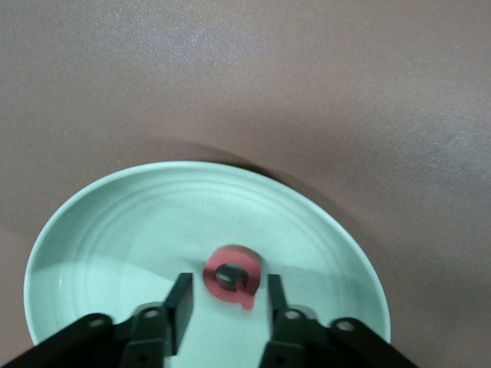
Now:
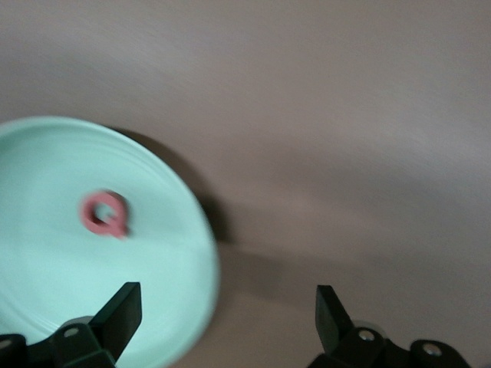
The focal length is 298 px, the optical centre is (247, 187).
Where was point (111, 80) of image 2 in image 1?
[266, 103]
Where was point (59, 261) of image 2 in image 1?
hidden
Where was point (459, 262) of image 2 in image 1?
out of view
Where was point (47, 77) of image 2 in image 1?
[177, 92]
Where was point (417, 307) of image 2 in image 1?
out of view
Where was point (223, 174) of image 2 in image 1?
[396, 237]
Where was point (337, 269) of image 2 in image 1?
out of view
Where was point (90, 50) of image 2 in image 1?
[243, 60]
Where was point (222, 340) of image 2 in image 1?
out of view
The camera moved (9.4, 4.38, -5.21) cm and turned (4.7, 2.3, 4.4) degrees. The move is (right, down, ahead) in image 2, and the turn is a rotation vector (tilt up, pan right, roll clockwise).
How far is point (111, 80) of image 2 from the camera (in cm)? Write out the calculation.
In image 1: (266, 103)
Lens distortion: small
Without the rotation = (266, 103) rotated by (-4.7, -2.3, -4.4) degrees = (248, 128)
Parallax in x = 248 - 111 = 137 px
Pixels from centre = 248 - 247 = 1 px
Depth = (focal length × move right - pixels from centre × move ahead) / parallax = (298 × 9.4 - 1 × (-5.21)) / 137 = (2801.2 - (-5.21)) / 137 = 2806.41 / 137 = 20.5 cm
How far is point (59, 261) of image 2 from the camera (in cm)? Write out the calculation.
In image 1: hidden, so can't triangulate
Estimated depth ≈ 22.9 cm
